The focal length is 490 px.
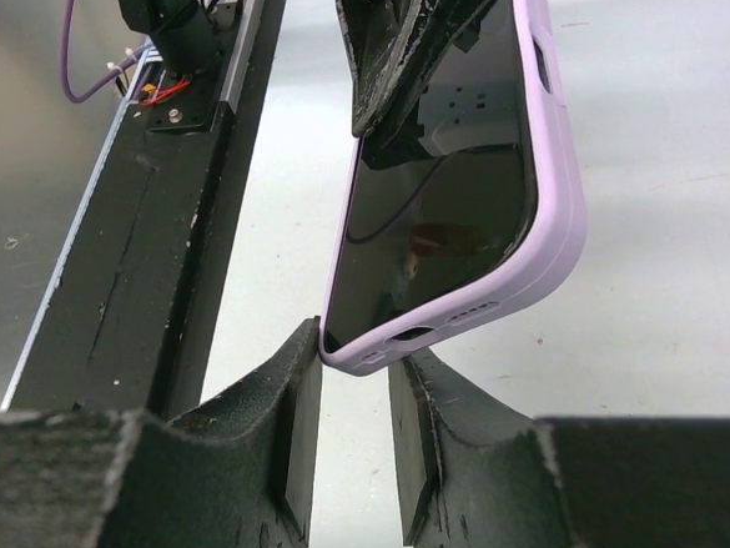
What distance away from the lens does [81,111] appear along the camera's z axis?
1.811 ft

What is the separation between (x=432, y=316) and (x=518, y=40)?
65mm

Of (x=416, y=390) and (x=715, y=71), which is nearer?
(x=416, y=390)

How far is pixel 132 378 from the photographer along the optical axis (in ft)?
1.23

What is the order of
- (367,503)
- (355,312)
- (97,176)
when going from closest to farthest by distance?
(355,312), (367,503), (97,176)

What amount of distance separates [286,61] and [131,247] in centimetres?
26.5

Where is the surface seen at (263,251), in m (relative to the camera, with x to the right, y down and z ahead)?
(-0.087, -0.019, 0.419)

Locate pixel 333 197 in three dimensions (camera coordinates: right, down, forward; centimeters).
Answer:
(-2.8, -6.8, 43.5)

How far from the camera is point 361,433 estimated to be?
0.33 meters

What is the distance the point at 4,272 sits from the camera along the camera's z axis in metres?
0.45

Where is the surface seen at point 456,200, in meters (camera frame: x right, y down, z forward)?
(0.021, -0.017, 0.111)

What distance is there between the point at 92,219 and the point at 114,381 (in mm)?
175

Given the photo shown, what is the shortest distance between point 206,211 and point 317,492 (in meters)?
0.27

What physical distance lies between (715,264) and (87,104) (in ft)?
2.10

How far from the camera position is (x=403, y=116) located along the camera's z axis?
6.31 inches

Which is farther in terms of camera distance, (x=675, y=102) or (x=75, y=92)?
(x=75, y=92)

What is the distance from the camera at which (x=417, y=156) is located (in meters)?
0.14

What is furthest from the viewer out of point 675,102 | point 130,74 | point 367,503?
point 130,74

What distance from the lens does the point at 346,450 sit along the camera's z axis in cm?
33.0

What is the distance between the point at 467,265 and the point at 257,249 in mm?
346

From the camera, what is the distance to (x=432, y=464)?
0.214 ft

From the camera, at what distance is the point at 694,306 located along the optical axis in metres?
0.34

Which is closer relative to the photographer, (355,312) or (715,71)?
(355,312)
